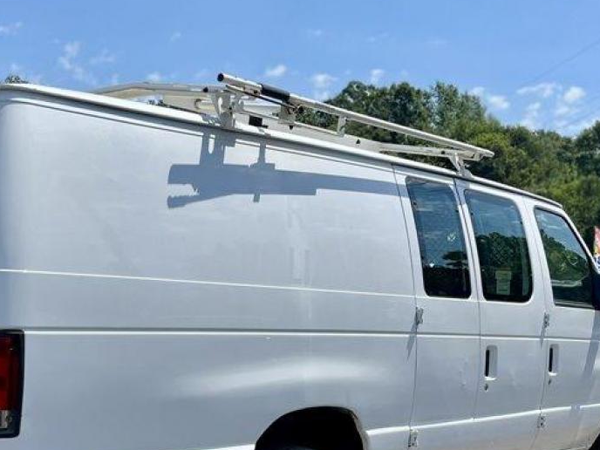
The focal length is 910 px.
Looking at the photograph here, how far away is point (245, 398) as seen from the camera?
157 inches

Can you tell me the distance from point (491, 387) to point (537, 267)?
1030 millimetres

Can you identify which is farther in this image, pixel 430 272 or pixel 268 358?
pixel 430 272

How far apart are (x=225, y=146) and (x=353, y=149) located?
949mm

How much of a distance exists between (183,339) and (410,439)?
172cm

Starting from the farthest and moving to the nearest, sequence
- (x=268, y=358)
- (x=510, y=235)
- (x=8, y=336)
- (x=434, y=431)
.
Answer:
(x=510, y=235)
(x=434, y=431)
(x=268, y=358)
(x=8, y=336)

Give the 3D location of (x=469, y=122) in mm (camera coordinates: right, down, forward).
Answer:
(13390, -8052, 75514)

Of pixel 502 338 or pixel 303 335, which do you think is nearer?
pixel 303 335

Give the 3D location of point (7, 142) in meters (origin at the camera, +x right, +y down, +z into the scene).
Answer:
(-1.09, -0.31, 3.37)

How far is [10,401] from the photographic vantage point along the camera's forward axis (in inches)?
125

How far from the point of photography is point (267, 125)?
15.1 feet

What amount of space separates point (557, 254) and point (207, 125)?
3286mm

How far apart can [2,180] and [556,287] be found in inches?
163

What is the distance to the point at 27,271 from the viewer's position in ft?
10.6

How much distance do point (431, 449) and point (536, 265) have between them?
66.4 inches

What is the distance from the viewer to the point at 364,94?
2965 inches

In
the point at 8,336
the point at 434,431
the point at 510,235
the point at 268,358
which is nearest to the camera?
the point at 8,336

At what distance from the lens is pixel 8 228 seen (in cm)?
327

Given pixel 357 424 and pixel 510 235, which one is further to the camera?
pixel 510 235

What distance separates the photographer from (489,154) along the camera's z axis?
6.23m

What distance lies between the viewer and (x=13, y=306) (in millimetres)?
3197

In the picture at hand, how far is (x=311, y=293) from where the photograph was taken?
4360mm

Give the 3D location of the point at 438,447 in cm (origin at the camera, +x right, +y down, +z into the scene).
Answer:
(77, 125, 512)
